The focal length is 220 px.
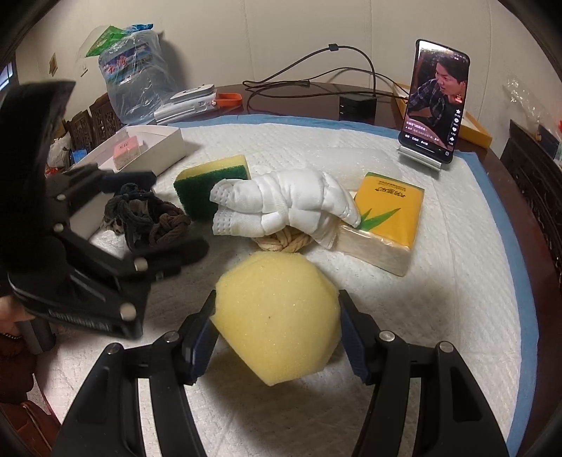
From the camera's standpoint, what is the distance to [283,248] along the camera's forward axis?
132 mm

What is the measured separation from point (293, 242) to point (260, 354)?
0.070 metres

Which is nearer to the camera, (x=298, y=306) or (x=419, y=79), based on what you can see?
(x=298, y=306)

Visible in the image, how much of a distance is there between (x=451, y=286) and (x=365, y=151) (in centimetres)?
14.9

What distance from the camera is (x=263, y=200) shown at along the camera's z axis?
11.2cm

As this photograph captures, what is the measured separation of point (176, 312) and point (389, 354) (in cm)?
12.5

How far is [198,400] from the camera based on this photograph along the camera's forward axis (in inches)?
3.54

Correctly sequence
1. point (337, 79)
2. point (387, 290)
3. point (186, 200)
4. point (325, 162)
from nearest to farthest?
1. point (387, 290)
2. point (186, 200)
3. point (325, 162)
4. point (337, 79)

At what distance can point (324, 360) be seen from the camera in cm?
8.6

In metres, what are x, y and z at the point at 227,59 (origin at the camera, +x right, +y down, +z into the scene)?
(-0.185, -0.641, 0.566)

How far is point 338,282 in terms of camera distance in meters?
0.132

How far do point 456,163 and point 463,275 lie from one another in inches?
7.66

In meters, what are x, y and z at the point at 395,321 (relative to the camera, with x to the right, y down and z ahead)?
(0.070, 0.050, 0.110)

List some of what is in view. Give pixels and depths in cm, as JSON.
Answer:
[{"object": "yellow sponge", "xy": [278, 316], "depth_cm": 9.2}]

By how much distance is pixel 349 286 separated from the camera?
0.129 meters

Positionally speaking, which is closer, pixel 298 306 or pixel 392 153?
pixel 298 306

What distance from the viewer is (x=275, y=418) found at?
3.28 inches

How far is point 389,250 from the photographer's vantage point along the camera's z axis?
11.9cm
